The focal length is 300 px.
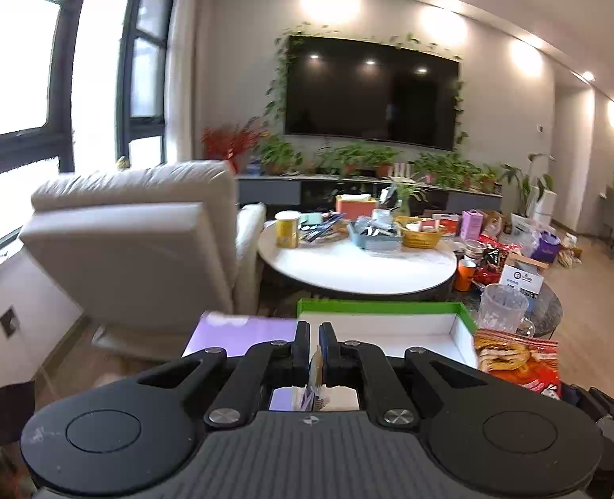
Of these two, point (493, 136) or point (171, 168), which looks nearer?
point (171, 168)

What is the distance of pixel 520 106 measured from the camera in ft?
7.54

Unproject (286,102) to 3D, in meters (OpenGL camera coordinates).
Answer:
(-0.178, 1.235, -2.294)

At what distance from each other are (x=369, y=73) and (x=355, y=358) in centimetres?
265.7

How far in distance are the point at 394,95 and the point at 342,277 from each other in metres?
2.11

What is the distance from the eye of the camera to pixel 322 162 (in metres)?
2.52

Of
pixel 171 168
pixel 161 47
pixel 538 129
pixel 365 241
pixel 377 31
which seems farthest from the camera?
pixel 538 129

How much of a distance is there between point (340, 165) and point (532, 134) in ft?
7.47

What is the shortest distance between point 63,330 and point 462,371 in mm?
1437

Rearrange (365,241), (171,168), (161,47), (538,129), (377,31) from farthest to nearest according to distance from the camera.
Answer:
1. (538,129)
2. (377,31)
3. (161,47)
4. (365,241)
5. (171,168)

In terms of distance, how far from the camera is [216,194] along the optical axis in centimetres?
61.9

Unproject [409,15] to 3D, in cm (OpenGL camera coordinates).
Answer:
(91.7, 214.5, -197.4)

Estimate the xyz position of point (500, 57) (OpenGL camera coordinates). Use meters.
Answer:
(1.961, 1.994, -2.097)

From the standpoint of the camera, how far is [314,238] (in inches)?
42.67

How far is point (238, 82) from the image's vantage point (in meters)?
2.21

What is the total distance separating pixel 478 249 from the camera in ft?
3.33

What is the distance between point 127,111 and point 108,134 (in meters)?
0.20

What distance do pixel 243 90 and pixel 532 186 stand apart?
2.95 m

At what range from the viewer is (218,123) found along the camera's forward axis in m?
2.33

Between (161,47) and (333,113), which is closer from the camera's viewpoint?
(161,47)

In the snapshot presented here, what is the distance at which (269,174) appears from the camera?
8.013ft

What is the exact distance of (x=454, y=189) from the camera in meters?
2.48

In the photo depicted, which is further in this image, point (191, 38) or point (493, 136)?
point (493, 136)
